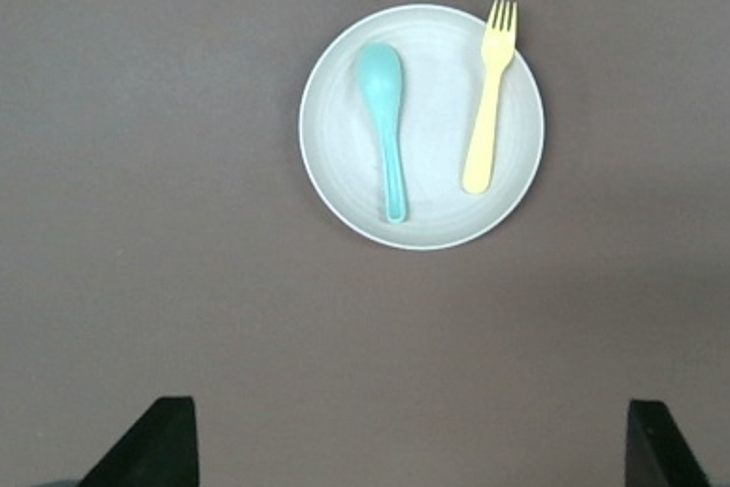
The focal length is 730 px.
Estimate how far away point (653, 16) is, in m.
0.608
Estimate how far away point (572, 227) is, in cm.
62.2
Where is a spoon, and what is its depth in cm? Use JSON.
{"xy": [380, 68], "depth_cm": 59.0}
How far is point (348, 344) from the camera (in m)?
0.628
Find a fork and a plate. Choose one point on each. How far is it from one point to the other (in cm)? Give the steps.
Fork: pixel (500, 27), depth ≈ 58.3 cm
Plate: pixel (438, 40), depth ≈ 60.8 cm
Offset across the image ≈ 5.1 cm
Depth offset = 60.8 - 58.3 = 2.5 cm
Total distance = √(offset across the image² + depth offset²) = √(5.1² + 2.5²) = 5.7 cm
